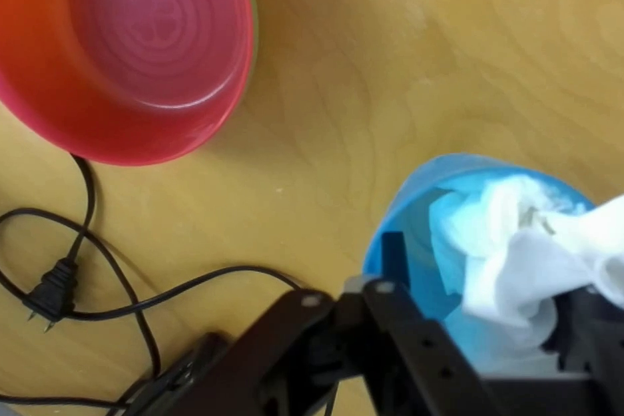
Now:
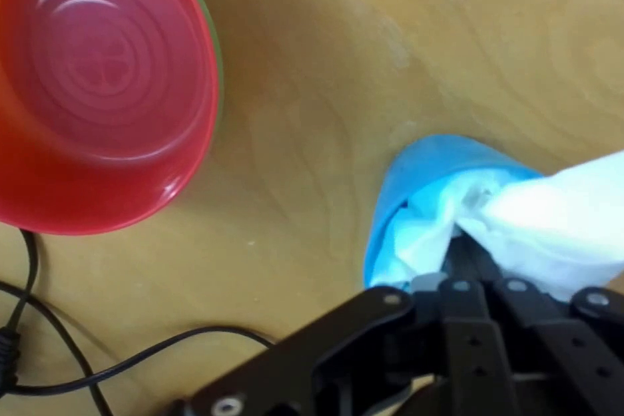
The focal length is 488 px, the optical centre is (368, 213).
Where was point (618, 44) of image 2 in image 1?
[623, 7]
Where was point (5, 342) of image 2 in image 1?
[66, 270]
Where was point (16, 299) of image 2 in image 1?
[75, 233]
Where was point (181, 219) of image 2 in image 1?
[218, 165]
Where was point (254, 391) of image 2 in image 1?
on the gripper
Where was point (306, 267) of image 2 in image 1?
[327, 214]
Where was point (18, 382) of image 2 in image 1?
[75, 308]
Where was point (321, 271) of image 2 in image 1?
[341, 218]
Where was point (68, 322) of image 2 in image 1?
[119, 257]
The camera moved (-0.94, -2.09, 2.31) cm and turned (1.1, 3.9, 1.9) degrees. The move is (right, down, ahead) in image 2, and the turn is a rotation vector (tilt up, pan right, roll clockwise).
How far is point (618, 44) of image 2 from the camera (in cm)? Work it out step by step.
In image 1: (623, 7)
Lens distortion: small
Without the rotation = (623, 7) rotated by (-1.1, -3.9, -1.9) degrees = (574, 17)
Shift in x = 574 - 618 = -44 px
Pixels from centre = 574 - 368 = 206 px
Depth = (focal length × move right - pixels from centre × move ahead) / shift = (488 × (-0.94) - 206 × 2.31) / (-44) = (-458.72 - 475.86) / (-44) = -934.58 / (-44) = 21.2 cm
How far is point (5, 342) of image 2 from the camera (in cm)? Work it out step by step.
In image 1: (66, 270)
Lens distortion: small
Without the rotation = (66, 270) rotated by (-1.1, -3.9, -1.9) degrees = (19, 293)
Shift in y = 293 - 342 = -49 px
Pixels from centre = 293 - 213 = 80 px
Depth = (focal length × move down - pixels from centre × move ahead) / shift = (488 × (-2.09) - 80 × 2.31) / (-49) = (-1019.92 - 184.8) / (-49) = -1204.72 / (-49) = 24.6 cm
